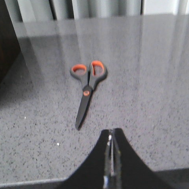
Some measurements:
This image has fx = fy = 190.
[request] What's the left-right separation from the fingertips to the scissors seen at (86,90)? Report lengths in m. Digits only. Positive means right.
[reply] -0.045
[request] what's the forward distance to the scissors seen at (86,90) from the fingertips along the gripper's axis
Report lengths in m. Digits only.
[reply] 0.237
